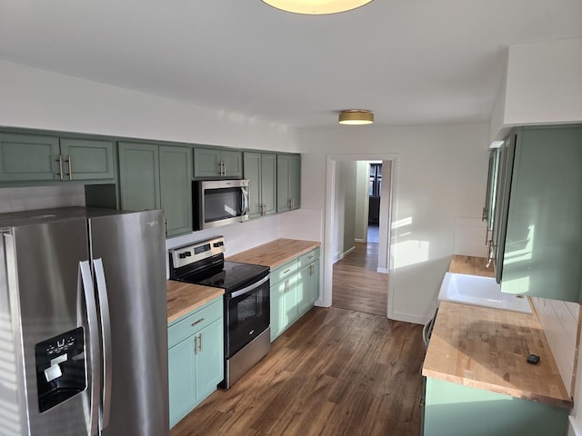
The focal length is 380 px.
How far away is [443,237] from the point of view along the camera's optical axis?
4426 millimetres

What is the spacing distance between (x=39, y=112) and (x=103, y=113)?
406 millimetres

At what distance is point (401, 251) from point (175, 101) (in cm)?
308

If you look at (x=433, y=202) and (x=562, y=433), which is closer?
(x=562, y=433)

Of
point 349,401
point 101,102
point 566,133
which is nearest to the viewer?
point 566,133

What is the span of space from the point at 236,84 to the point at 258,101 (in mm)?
591

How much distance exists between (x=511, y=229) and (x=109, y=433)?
219cm

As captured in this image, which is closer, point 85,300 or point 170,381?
point 85,300

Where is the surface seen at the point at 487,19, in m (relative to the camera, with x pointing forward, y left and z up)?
(1.32, -0.67, 0.68)

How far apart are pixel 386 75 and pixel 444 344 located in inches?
62.1

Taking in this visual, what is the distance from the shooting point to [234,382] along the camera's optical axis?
11.0 ft

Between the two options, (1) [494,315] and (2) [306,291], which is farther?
(2) [306,291]

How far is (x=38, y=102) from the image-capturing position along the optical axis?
2.06 metres

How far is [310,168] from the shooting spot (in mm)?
5047

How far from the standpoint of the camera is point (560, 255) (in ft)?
5.36

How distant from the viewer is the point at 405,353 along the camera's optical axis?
3.95 metres

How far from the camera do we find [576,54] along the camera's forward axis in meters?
1.48

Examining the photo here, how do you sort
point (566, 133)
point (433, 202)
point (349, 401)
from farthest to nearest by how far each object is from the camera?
point (433, 202) → point (349, 401) → point (566, 133)

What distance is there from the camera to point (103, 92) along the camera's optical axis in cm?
242

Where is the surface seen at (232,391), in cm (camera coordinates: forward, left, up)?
(324, 49, -147)

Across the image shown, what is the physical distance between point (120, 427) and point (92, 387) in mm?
364

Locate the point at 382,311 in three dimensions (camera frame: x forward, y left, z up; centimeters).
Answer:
(509, -121, -123)

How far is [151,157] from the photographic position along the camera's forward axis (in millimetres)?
2711
